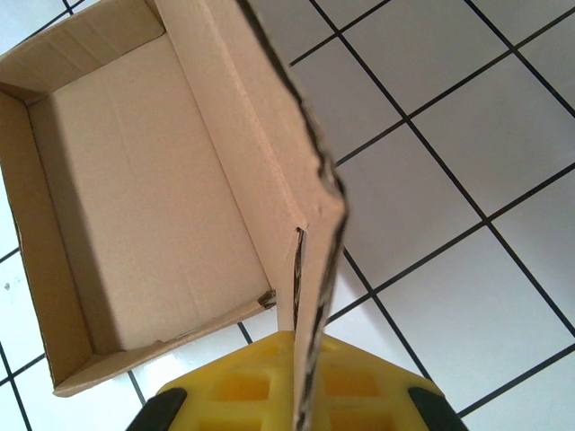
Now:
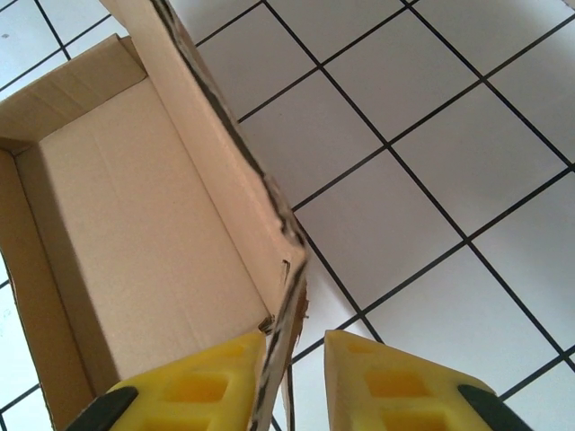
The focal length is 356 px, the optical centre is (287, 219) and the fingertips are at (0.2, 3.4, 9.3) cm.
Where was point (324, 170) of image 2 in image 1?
[339, 143]
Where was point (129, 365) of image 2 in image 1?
[130, 324]
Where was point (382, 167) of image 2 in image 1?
[400, 142]
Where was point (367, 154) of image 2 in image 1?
[385, 128]
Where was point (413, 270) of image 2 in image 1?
[427, 251]
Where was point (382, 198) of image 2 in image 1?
[398, 175]
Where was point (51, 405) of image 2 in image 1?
[52, 357]
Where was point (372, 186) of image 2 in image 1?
[388, 161]
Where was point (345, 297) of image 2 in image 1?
[356, 276]
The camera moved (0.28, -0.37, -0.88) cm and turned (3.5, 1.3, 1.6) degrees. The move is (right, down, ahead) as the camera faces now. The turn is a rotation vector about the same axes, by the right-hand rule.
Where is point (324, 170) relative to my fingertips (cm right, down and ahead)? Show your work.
Match in image 1: (339, 143)
Lens distortion: small
Corrected for the turn = (339, 143) rotated by (-3.5, -1.3, -1.6) degrees = (328, 164)
Disparity in y = 164 − 170 = -6 px, too small to triangulate
Depth by eye ≈ 30.4 cm
Right of the camera = (x − centre x) × depth ÷ focal length = (324 − 287) × 30.4 ÷ 356 = 3.2 cm
Down from the camera = (y − centre y) × depth ÷ focal length = (170 − 219) × 30.4 ÷ 356 = -4.2 cm
From the fingertips = (right, down, depth) − fingertips = (3.2, -4.2, 30.4) − (0.2, 3.4, 9.3) = (3.0, -7.6, 21.1) cm
Between the fingers? no
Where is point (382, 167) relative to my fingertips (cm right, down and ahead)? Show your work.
Match in image 1: (400, 142)
Lens distortion: small
Corrected for the turn = (400, 142) rotated by (-3.5, -1.3, -1.6) degrees = (388, 162)
Disparity in x = 388 − 382 = 6 px, too small to triangulate
Depth by eye ≈ 29.7 cm
Right of the camera = (x − centre x) × depth ÷ focal length = (382 − 287) × 29.7 ÷ 356 = 7.9 cm
Down from the camera = (y − centre y) × depth ÷ focal length = (167 − 219) × 29.7 ÷ 356 = -4.3 cm
From the fingertips = (right, down, depth) − fingertips = (7.9, -4.3, 29.7) − (0.2, 3.4, 9.3) = (7.7, -7.7, 20.4) cm
Between the fingers? no
